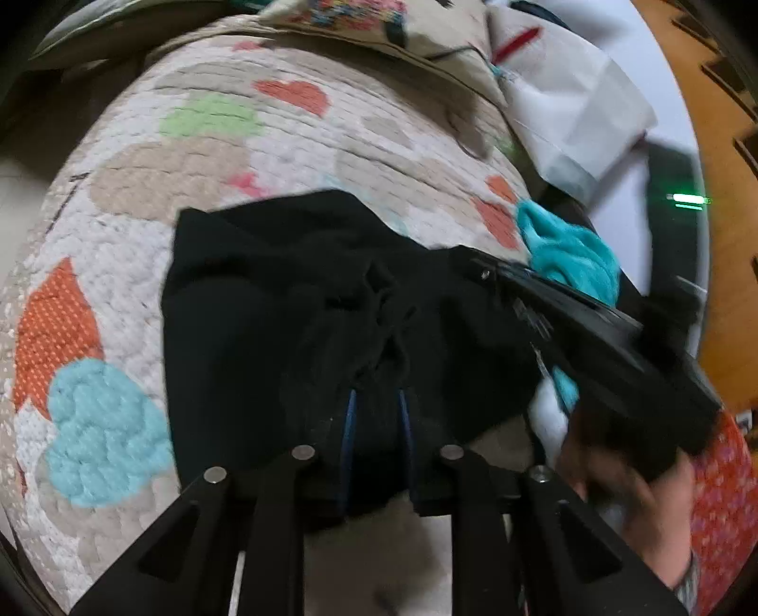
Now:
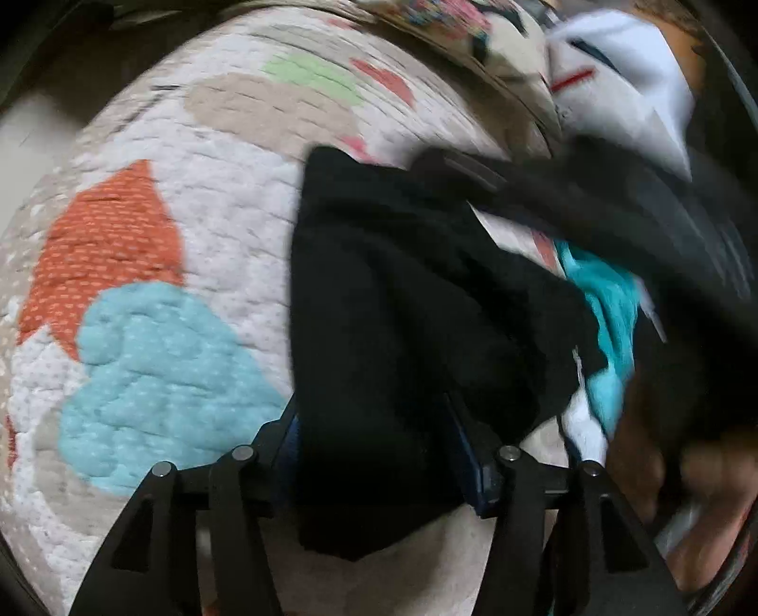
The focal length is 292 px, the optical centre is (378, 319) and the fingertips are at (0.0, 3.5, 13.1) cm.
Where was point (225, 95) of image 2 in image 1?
[122, 173]
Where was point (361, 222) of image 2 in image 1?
[218, 275]
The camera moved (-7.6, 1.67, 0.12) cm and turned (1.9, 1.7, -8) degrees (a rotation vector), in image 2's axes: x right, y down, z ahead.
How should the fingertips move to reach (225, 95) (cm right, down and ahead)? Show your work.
Same point in image 1: (122, 173)
Lens distortion: too large to triangulate
Estimated depth ~ 12.7 cm
Right of the camera ~ -9.9 cm
Down from the camera ~ -14.5 cm
Offset = (right, down, depth) - fingertips = (-9.9, -14.5, 12.7) - (0.0, 3.5, 13.1) = (-9.9, -18.0, -0.4) cm
Between the fingers? no
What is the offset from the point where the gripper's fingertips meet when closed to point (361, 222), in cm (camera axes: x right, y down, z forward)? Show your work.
Same point in image 1: (218, 275)
Lens distortion: too large to triangulate
Estimated depth ~ 15.3 cm
Right of the camera ~ -0.9 cm
Down from the camera ~ -5.3 cm
Offset = (right, down, depth) - fingertips = (-0.9, -5.3, 15.3) - (0.0, 3.5, 13.1) = (-0.9, -8.8, 2.2) cm
Between the fingers? no
